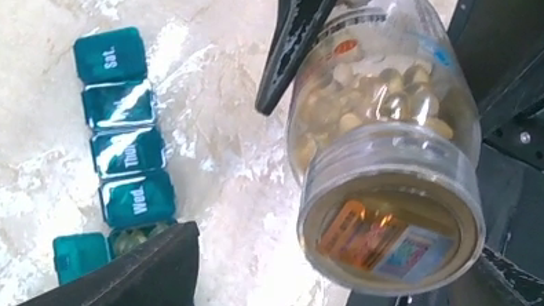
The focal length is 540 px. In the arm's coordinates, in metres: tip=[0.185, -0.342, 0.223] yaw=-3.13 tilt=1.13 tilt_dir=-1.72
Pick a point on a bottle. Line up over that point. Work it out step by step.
Bottle: at (384, 128)
Going straight down, the gripper lands at: (319, 236)
Offset right in the image: about 0.002 m
Offset up in the image: about 0.019 m
Image right, in the arm's axes = (cos(yaw), sin(yaw)) = (cos(-3.13), sin(-3.13)) = (-1.000, -0.012)
Image up, in the arm's axes = (-sin(yaw), cos(yaw)) = (0.012, -1.000)
Move = offset right * image right + offset up * image up = 0.002 * (-1.000, -0.012) + 0.019 * (0.012, -1.000) = (-0.002, -0.019) m
New position = tip + move = (0.185, -0.342) + (-0.002, -0.019) = (0.183, -0.361) m
Length of the move = sqrt((-0.002)^2 + (-0.019)^2) = 0.019 m
Lined up before the move (within 0.02 m)? 0.019 < 0.02, so yes
